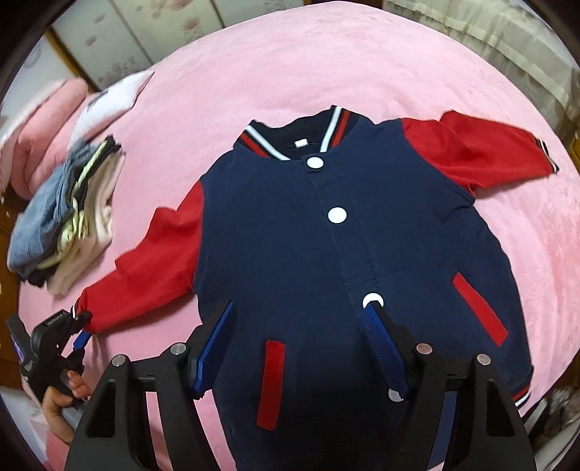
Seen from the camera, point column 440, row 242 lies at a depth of 15 cm.
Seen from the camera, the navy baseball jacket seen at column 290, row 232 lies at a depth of 17 cm.
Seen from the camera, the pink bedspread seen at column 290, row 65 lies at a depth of 26 cm.
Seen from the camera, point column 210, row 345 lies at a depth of 7 cm.
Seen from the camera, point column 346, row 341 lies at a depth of 14 cm.
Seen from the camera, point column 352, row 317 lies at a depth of 14 cm.
